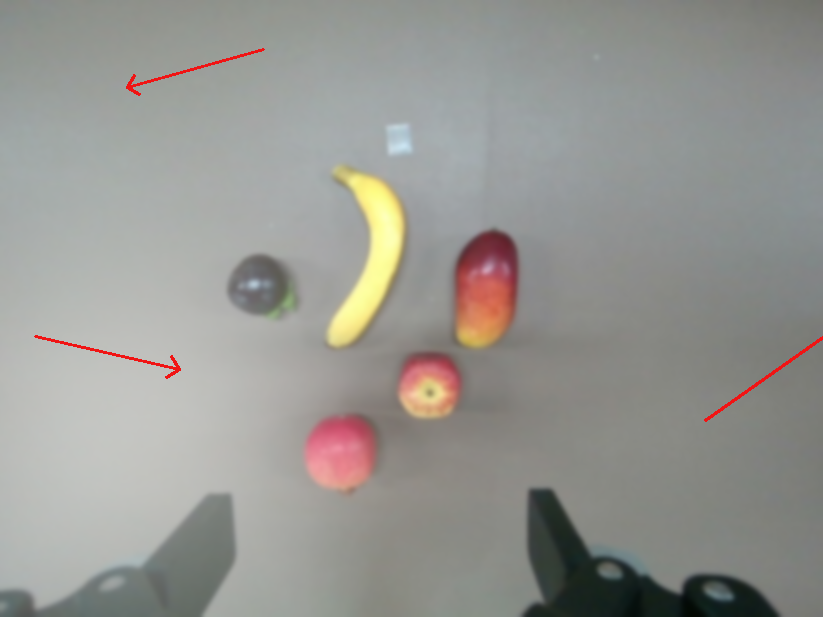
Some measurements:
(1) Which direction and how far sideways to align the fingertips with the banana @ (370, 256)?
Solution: left by 3.5 cm
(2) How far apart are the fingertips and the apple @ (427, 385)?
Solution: 33.5 cm
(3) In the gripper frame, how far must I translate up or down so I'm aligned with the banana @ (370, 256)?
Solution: up by 9.0 cm
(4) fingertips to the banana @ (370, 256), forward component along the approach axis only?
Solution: 35.0 cm
